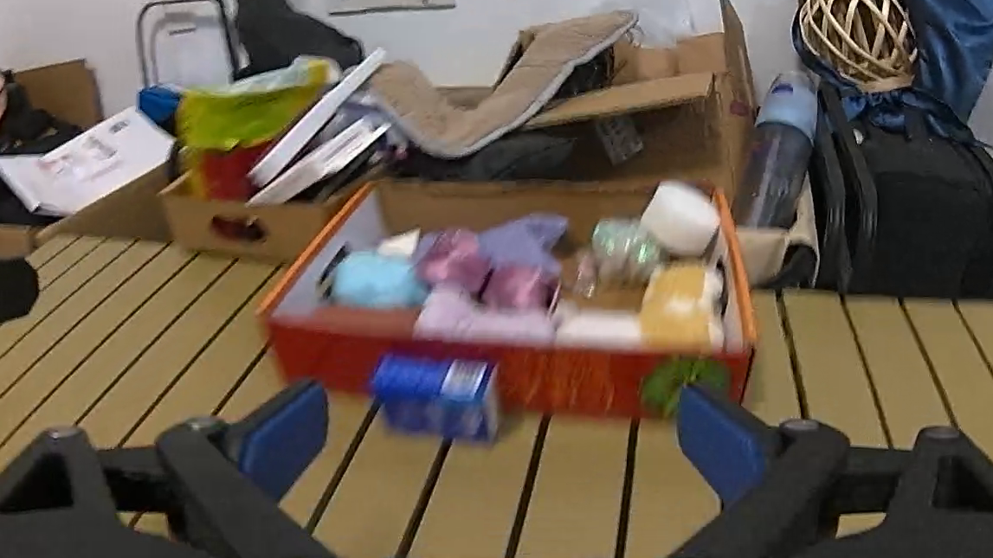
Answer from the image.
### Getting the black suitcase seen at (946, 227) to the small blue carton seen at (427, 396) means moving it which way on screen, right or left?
Left.

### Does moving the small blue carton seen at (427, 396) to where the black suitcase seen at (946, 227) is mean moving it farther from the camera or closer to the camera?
Farther.

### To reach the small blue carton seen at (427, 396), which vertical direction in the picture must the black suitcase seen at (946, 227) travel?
Down.

